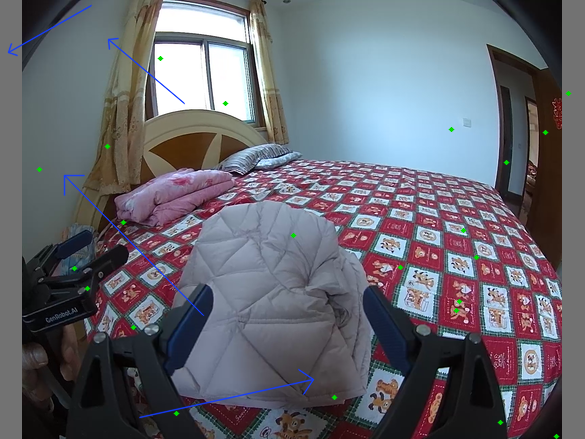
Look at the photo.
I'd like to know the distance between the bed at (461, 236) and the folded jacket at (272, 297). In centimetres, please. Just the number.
56.8
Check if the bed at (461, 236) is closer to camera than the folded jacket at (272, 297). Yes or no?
no
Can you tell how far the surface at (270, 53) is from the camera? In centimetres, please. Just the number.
153.5
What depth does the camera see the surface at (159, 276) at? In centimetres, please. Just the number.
43.3
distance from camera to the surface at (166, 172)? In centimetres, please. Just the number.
118.7
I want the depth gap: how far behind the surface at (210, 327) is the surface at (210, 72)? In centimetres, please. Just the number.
112.6
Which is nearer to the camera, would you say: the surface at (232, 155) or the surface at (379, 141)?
surface at (232, 155)
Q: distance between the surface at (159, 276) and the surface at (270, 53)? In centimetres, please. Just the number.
221.9
